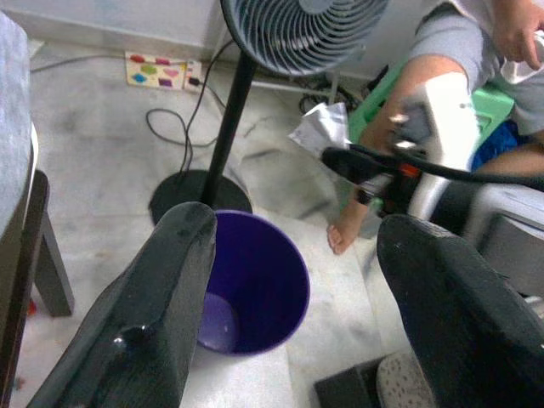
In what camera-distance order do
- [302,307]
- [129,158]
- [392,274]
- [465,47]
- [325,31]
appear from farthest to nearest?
[129,158] → [465,47] → [302,307] → [325,31] → [392,274]

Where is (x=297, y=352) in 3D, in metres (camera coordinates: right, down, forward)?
(0.051, 0.371, 0.875)

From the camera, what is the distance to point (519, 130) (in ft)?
3.407

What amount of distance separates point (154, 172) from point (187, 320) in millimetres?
1006

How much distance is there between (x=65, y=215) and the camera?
2.791 ft

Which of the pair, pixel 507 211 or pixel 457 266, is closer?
pixel 457 266

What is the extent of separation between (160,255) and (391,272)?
6.2cm

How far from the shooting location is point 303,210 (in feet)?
3.777

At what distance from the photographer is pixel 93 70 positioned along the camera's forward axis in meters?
1.151

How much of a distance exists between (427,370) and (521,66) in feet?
3.264

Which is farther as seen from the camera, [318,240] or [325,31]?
[318,240]

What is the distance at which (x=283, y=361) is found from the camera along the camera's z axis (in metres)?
0.849

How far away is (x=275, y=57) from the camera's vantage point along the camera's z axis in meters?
0.528

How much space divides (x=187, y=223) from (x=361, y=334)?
0.990m

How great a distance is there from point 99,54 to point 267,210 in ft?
2.673

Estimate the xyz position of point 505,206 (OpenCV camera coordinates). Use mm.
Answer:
(109, 1, 166)

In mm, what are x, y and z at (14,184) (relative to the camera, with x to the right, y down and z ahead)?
(-150, -12, 196)

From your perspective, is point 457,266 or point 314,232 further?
point 314,232

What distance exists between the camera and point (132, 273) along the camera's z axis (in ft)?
0.216

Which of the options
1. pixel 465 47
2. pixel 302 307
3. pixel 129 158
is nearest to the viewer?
pixel 302 307

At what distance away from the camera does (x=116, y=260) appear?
2.748 ft

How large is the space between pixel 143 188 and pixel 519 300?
3.283ft

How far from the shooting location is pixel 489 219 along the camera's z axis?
0.562ft
